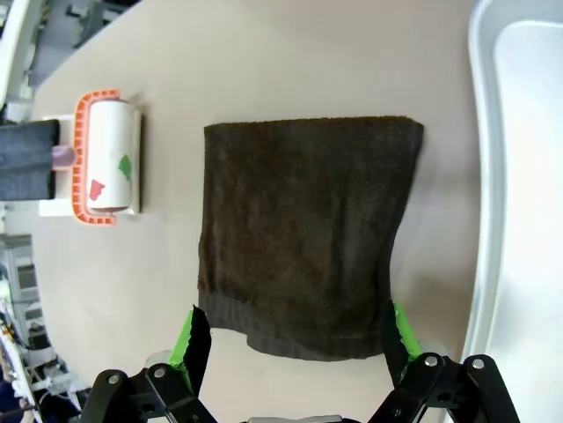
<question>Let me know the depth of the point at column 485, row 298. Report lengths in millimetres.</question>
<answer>The distance between the lens and the point at column 485, row 298 is 138 mm.</answer>
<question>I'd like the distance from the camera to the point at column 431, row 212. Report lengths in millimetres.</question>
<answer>The scene depth at the point at column 431, row 212 is 173 mm.</answer>
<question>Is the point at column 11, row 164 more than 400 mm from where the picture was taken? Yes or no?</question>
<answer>no</answer>
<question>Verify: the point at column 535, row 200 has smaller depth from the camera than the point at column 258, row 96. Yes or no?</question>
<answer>yes</answer>
